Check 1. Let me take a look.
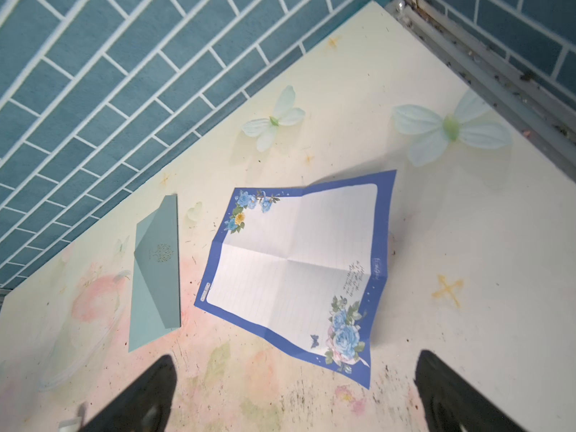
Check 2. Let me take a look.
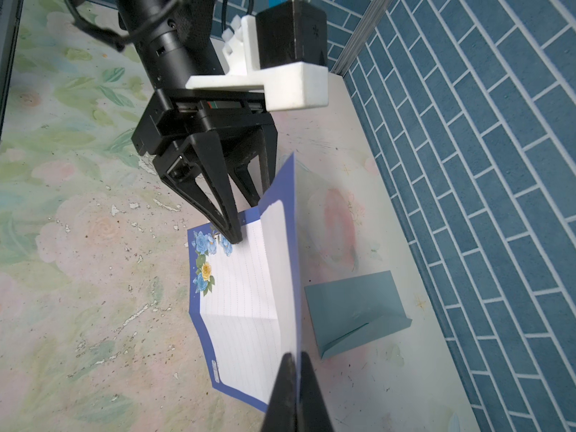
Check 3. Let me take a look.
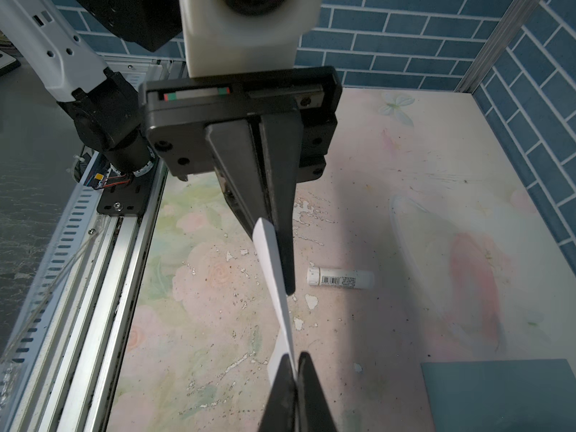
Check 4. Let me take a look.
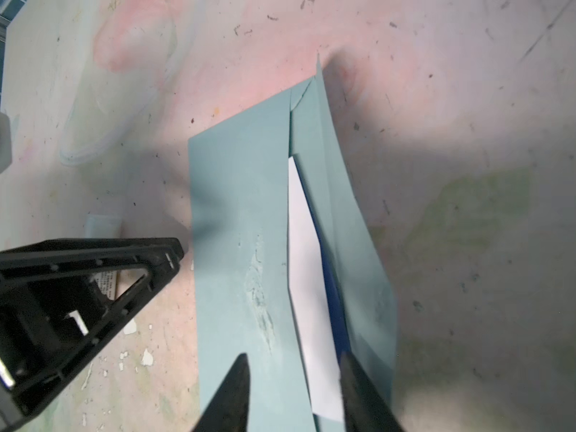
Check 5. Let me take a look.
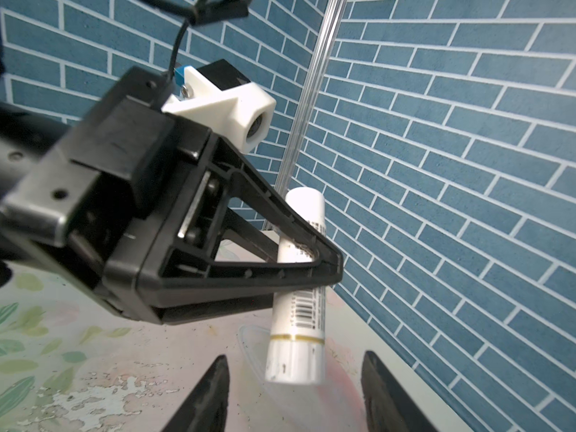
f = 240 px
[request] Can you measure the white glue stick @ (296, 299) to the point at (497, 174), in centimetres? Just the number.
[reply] 47.8
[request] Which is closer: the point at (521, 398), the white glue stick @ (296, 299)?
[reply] white glue stick @ (296, 299)
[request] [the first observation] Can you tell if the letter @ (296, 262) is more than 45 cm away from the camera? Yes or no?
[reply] no
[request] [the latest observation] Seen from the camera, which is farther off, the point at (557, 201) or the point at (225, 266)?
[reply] point at (557, 201)
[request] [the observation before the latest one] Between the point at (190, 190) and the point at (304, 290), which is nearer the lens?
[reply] point at (304, 290)
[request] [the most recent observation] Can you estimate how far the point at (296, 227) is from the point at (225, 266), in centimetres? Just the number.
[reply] 4.0
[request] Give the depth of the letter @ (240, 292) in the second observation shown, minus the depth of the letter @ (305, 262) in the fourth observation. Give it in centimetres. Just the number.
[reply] 6.9
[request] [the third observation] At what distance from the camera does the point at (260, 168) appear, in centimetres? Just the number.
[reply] 11.7
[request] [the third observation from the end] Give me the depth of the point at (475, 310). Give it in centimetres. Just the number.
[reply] 36.5
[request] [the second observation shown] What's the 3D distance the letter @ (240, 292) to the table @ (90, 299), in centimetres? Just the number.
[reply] 22.5
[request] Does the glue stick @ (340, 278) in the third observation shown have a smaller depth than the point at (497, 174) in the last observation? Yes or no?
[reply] yes
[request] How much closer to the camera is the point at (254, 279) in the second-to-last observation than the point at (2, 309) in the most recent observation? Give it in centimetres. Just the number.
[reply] 18.6
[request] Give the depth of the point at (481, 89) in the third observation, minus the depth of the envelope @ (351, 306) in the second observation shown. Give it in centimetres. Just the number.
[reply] 19.5
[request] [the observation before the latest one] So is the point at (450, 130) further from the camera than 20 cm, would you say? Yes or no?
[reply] no
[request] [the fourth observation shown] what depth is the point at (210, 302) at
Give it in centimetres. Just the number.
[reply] 16.9
